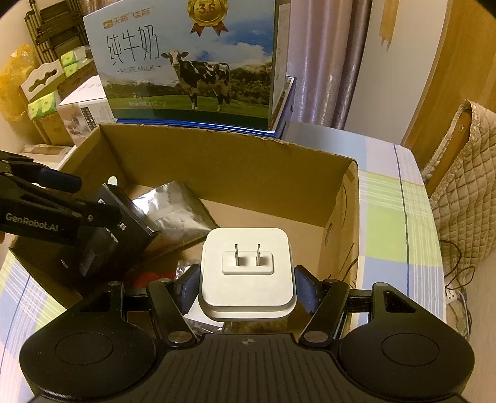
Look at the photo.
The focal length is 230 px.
The width of the white adapter located at [247, 283] is 1.9 in.
The nearer to the camera, of the cardboard box located at [221, 72] and the white adapter located at [247, 283], is the white adapter.
